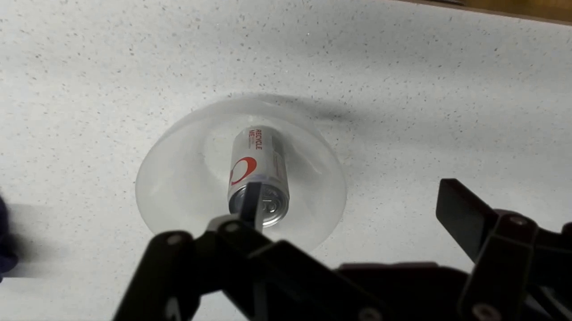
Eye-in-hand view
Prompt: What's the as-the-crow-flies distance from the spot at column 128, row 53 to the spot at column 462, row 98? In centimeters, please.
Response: 35.6 centimeters

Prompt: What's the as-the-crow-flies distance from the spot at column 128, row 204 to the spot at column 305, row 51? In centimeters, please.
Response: 29.1 centimeters

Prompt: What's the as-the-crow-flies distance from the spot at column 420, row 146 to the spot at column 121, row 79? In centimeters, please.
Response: 34.4 centimeters

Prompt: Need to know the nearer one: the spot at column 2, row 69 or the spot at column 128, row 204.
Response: the spot at column 2, row 69

